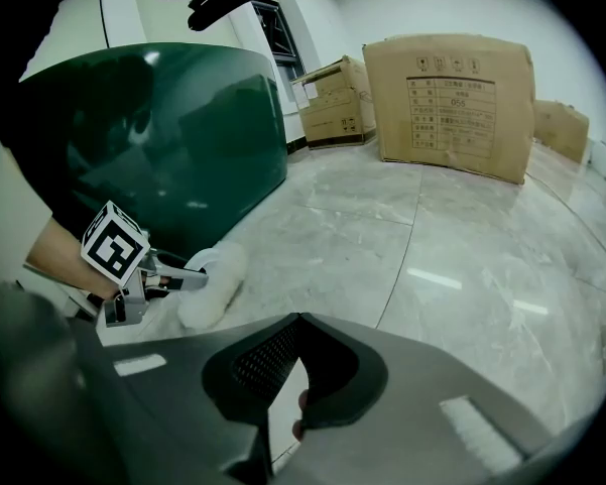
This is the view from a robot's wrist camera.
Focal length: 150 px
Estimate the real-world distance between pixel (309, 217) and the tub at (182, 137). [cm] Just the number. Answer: 36.1
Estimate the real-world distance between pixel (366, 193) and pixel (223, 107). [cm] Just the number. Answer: 45.5
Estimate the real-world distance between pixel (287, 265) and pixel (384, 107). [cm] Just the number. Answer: 58.8
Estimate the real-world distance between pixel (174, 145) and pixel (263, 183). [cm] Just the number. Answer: 31.5
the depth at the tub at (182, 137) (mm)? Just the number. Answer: 244
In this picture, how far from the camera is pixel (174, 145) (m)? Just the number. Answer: 0.238
